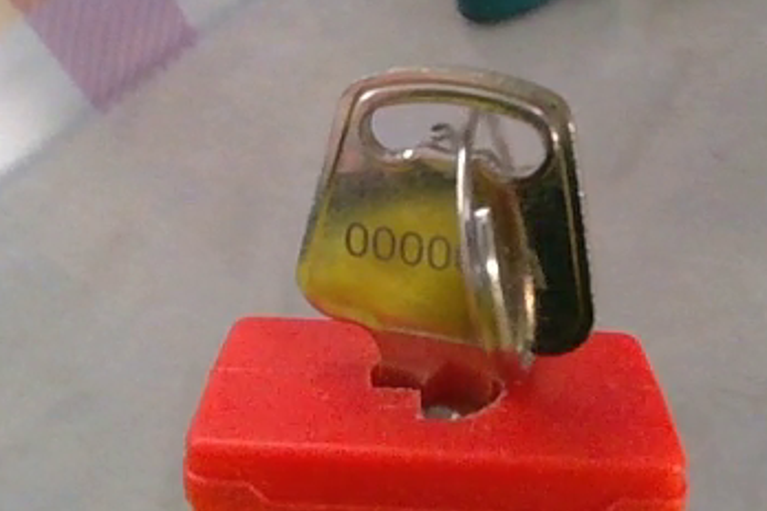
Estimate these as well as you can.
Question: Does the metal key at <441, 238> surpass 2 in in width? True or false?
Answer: False

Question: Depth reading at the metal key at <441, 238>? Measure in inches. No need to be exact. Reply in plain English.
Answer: 3 in from the camera.

